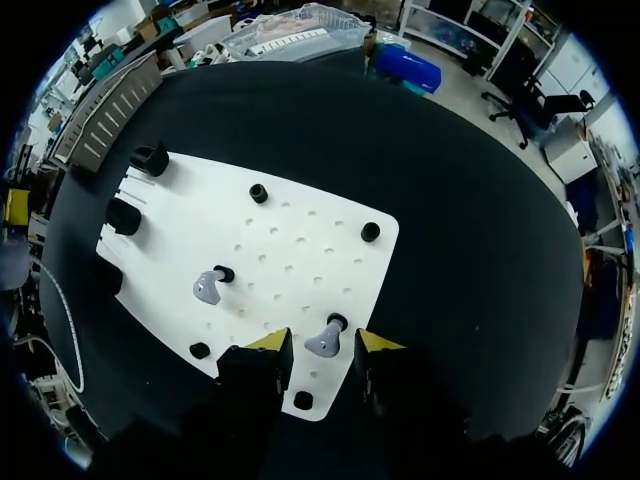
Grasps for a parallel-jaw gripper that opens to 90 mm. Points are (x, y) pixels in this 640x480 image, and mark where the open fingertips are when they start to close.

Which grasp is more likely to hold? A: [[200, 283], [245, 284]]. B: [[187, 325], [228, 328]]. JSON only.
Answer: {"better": "A", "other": "misses"}

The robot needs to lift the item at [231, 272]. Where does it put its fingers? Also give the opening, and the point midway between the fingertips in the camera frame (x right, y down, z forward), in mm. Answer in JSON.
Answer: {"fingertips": [[219, 334], [226, 233]], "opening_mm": 67, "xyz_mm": [-67, 22, 125]}

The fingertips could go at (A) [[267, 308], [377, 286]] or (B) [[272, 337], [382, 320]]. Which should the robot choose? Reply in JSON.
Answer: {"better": "B", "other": "misses"}

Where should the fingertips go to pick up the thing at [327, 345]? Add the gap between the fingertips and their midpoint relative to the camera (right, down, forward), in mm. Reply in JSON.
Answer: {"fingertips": [[310, 307], [348, 353]], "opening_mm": 37, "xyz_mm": [3, 48, 120]}

